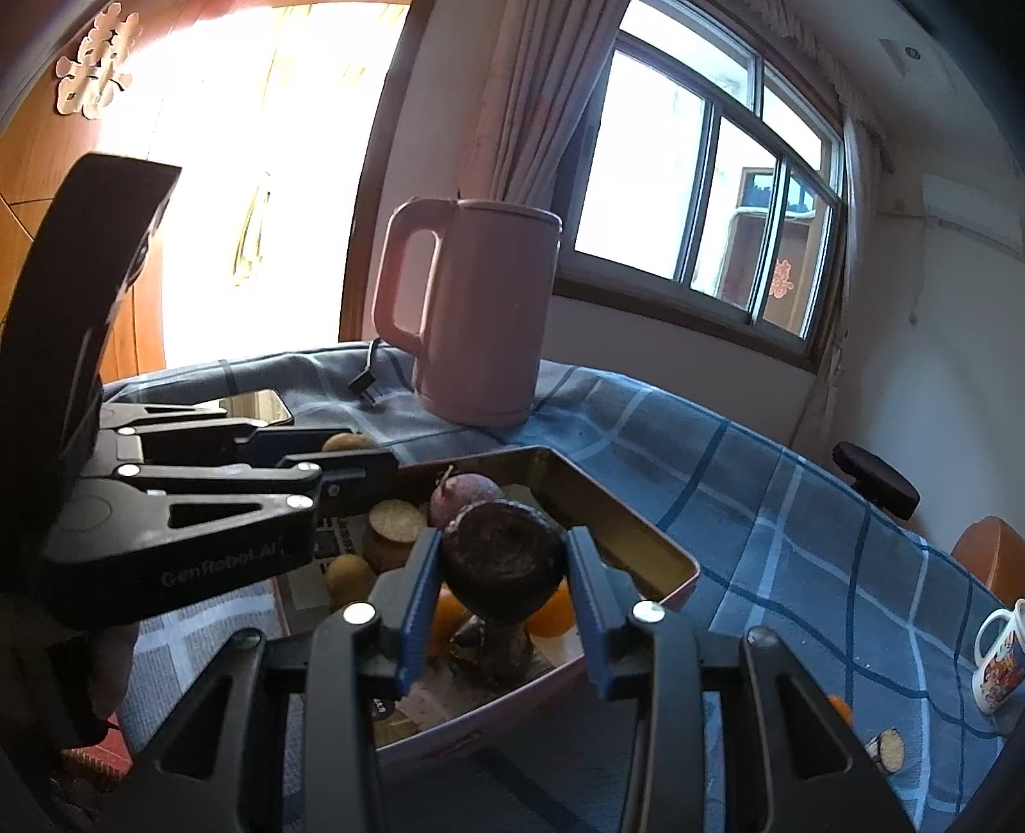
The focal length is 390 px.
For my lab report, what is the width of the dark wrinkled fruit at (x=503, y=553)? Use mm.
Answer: 37 millimeters
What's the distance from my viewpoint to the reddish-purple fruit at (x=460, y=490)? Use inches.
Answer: 8.2 inches
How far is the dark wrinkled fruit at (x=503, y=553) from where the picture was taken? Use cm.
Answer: 10.8 centimeters
